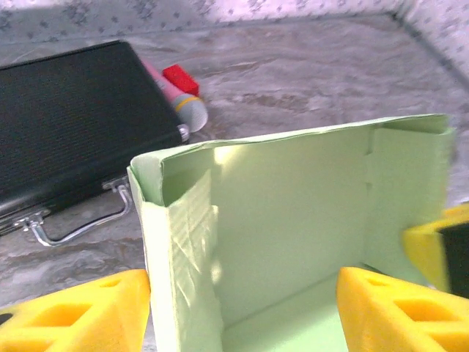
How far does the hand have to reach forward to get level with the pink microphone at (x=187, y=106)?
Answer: around 33.1 cm
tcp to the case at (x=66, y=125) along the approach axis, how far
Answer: around 25.5 cm
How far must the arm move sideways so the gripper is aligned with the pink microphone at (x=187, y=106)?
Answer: 7.6 cm left
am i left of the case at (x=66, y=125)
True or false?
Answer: false
